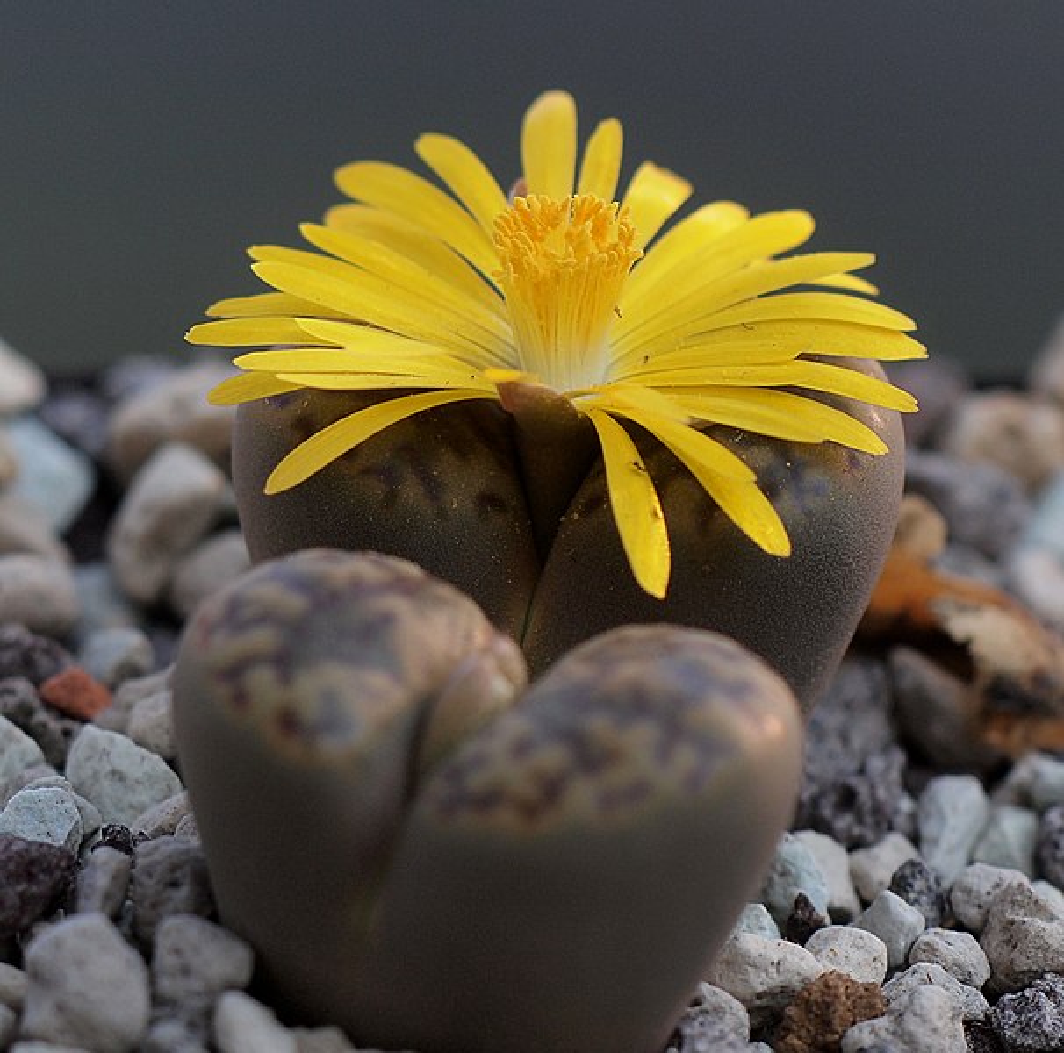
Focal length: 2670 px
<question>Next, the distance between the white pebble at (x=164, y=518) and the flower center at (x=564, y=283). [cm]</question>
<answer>5 cm</answer>
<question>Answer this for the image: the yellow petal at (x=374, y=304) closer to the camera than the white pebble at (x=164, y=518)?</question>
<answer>Yes</answer>
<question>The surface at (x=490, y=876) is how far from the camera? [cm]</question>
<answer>9 cm</answer>
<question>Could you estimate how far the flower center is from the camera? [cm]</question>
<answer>11 cm</answer>
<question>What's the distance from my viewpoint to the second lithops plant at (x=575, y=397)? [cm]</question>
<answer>11 cm</answer>
